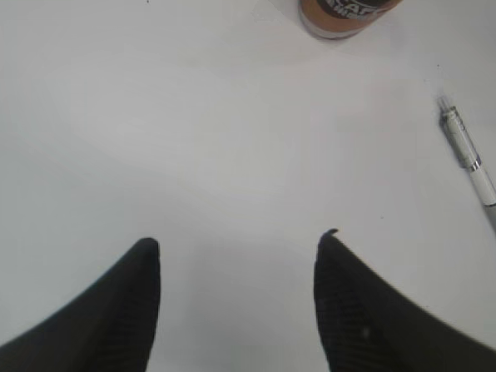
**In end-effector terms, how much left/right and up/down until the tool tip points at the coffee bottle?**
Right 6.6cm; up 7.1cm

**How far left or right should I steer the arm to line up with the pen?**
Right 17.0cm

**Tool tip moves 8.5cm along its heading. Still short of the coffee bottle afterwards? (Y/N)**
Y

